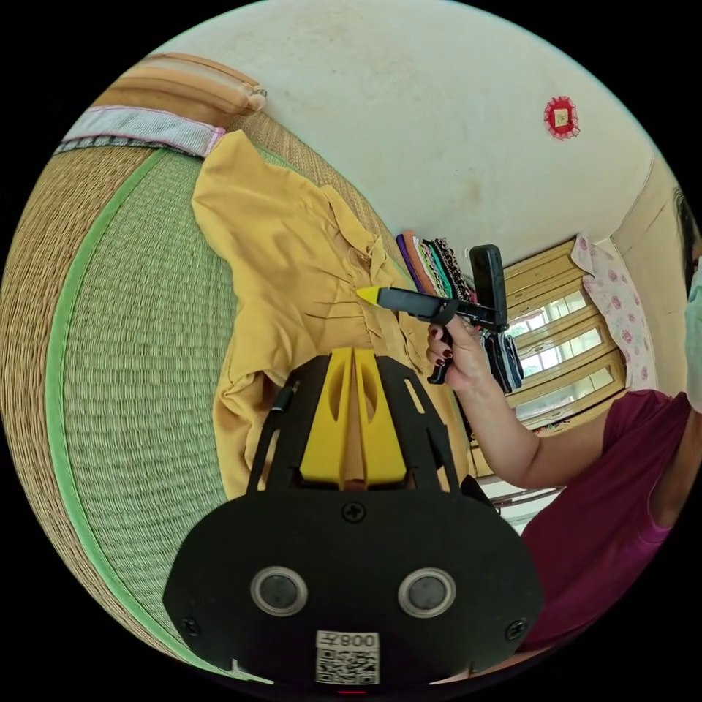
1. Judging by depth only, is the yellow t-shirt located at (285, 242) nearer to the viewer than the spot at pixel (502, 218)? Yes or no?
Yes.
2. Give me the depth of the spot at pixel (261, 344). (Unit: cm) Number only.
11.9
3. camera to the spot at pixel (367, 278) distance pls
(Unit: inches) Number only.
15.3
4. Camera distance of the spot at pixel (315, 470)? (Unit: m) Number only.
0.062
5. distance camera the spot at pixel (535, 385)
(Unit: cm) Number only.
150.3
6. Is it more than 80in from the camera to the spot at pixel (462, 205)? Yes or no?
No.
